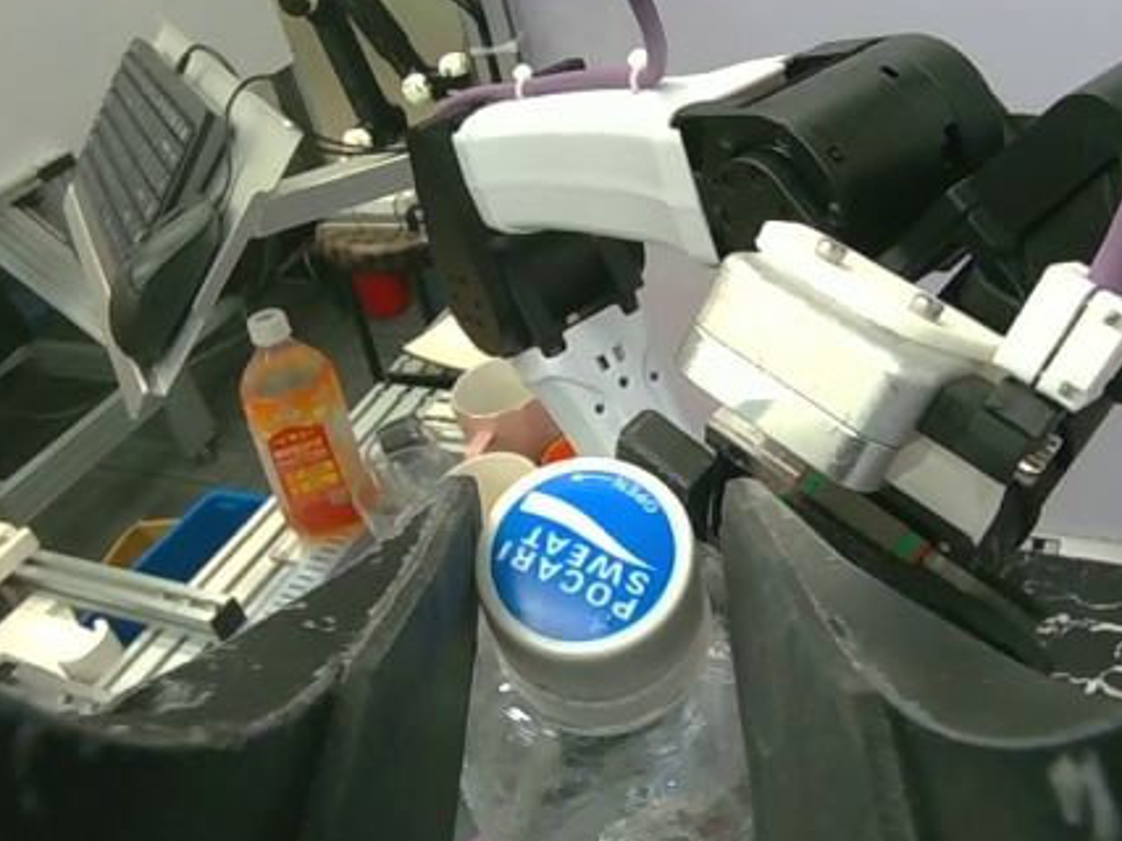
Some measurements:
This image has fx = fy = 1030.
[INFO] gripper opening for the bottle at (292, 387) (centimetres): 8
[INFO] the white cap at (269, 327) distance from viewpoint (centimetres): 83
[INFO] the bottle at (292, 387) real-world length (centimetres): 21
[INFO] depth at the bottle at (292, 387) (centimetres): 84
